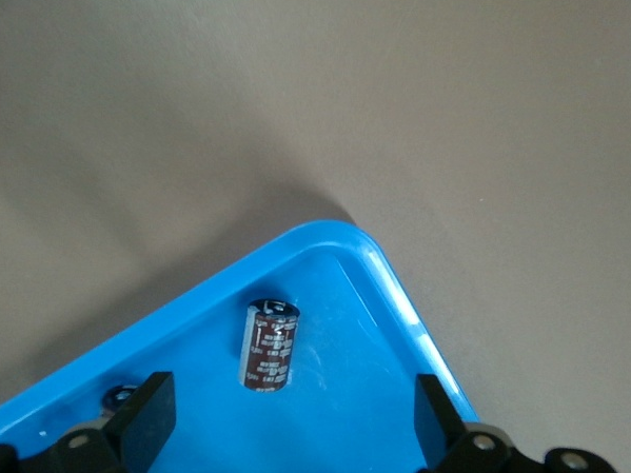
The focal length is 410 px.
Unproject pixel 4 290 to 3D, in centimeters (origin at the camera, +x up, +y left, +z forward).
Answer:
(-3.1, 18.1, 23.8)

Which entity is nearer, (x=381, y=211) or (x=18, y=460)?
(x=18, y=460)

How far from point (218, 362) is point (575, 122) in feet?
0.87

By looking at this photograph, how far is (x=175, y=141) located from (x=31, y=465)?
0.553ft

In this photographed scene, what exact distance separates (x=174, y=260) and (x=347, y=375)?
130 mm

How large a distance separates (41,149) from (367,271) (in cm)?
19.0

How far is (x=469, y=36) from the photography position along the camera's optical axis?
23.1 centimetres

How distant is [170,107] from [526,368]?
28.1 centimetres

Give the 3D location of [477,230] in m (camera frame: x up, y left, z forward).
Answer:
(0.004, -0.101, 0.254)

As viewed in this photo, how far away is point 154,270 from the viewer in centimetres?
24.2

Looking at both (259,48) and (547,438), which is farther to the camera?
(547,438)

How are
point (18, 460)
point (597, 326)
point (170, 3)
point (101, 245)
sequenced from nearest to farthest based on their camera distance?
point (18, 460) < point (170, 3) < point (101, 245) < point (597, 326)

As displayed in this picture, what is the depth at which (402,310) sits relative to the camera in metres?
0.22

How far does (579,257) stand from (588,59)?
12.2 cm

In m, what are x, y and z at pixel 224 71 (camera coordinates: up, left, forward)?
(0.090, 0.050, 0.224)

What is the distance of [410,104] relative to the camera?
0.773 feet

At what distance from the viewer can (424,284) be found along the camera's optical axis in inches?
10.15

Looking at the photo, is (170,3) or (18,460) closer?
(18,460)

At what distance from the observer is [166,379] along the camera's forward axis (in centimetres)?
14.4

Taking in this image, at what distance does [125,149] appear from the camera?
0.748 ft

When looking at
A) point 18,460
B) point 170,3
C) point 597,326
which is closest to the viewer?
point 18,460

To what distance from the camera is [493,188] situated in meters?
0.25

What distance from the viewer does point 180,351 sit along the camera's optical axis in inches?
9.87
